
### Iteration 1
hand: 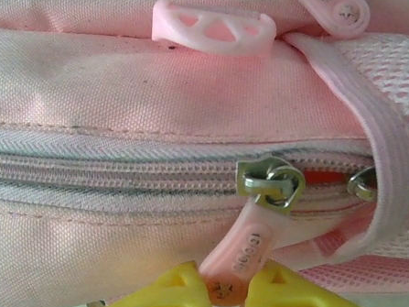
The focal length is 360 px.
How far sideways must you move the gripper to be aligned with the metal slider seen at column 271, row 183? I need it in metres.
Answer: 0.012 right

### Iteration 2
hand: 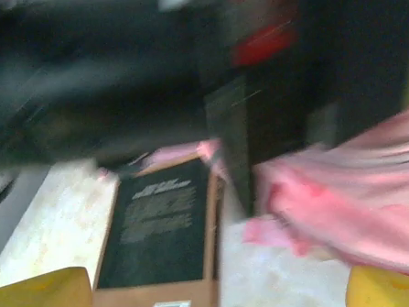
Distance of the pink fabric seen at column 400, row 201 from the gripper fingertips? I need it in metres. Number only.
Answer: 0.109
